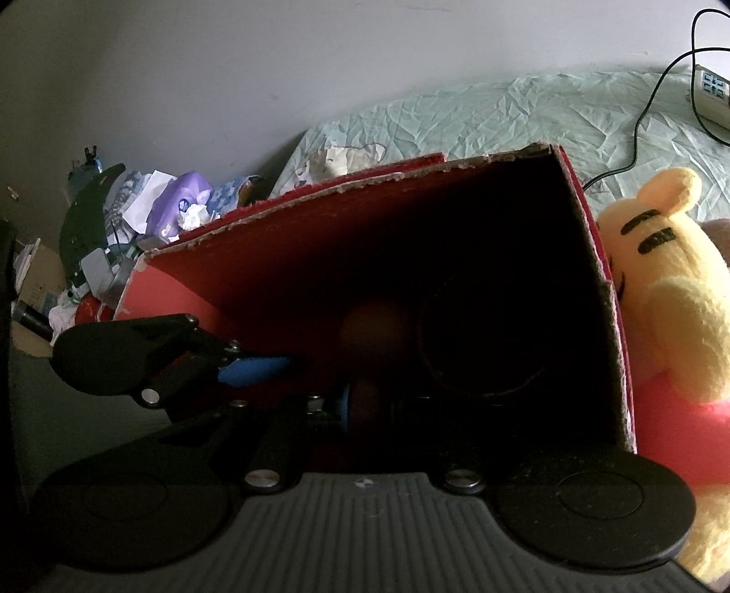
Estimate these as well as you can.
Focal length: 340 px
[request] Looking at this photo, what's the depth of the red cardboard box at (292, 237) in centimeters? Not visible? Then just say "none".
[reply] 20.2 cm
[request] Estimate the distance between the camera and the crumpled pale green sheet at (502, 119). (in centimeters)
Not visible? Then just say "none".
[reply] 34.4 cm
